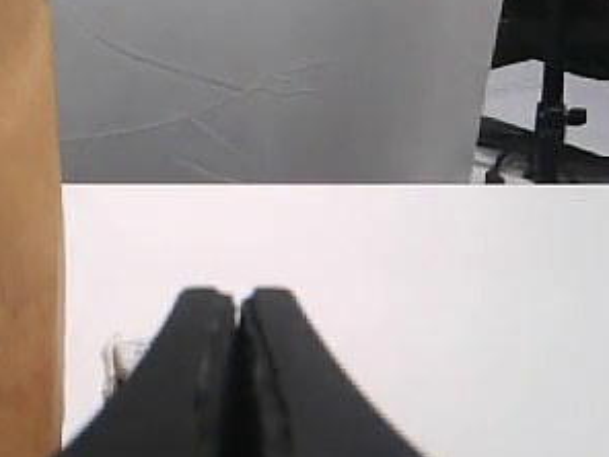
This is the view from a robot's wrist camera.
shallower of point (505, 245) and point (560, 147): point (505, 245)
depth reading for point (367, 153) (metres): 1.113
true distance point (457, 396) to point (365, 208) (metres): 0.208
